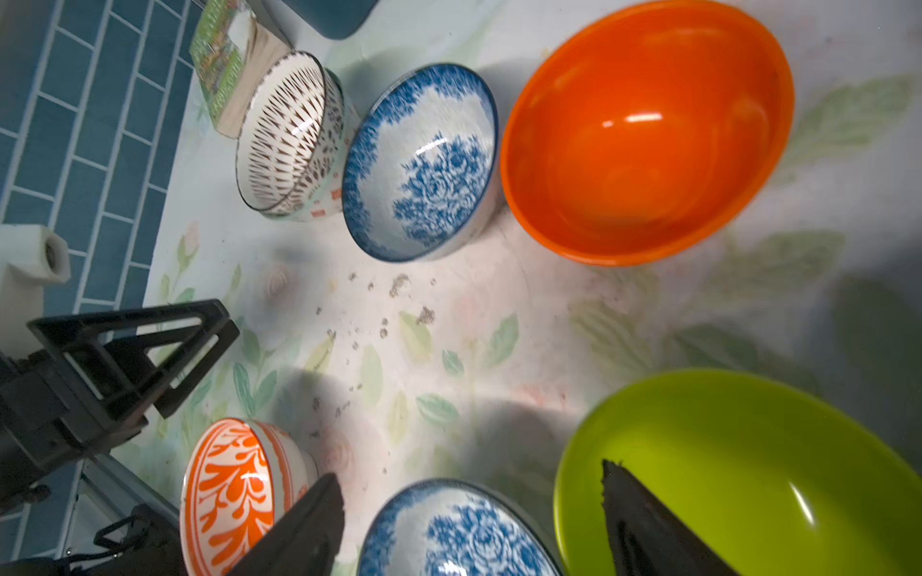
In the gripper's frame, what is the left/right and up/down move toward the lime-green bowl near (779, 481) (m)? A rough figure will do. right 0.14 meters / down 0.04 meters
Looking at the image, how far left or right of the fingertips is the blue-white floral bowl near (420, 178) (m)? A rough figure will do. left 0.04 meters
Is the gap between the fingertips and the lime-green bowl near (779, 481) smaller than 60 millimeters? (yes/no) no
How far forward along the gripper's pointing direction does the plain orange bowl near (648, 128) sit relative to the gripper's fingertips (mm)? roughly 132 millimeters
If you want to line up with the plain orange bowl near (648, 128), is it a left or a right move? right
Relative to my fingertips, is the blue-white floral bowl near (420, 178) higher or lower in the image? higher
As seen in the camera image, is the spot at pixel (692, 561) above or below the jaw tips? below
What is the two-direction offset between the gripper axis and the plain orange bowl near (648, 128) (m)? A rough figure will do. right 0.10 meters / up 0.09 meters
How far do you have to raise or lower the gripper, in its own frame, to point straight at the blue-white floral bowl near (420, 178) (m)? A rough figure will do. up 0.05 meters
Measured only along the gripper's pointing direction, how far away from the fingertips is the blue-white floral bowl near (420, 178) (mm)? roughly 197 millimeters
